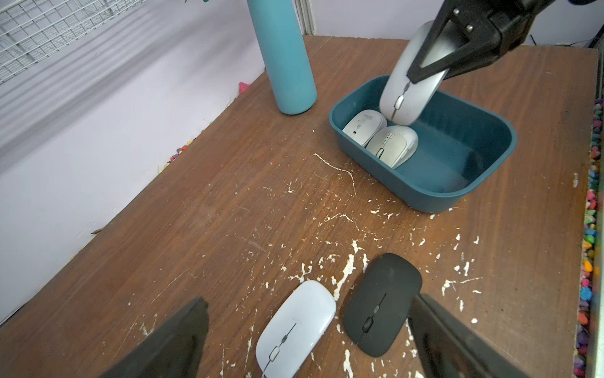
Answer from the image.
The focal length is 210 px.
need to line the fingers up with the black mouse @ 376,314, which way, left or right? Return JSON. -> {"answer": "right"}
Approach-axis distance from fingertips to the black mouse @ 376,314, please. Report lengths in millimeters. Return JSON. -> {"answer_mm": 90}
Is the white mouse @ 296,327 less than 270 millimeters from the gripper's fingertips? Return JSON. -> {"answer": true}
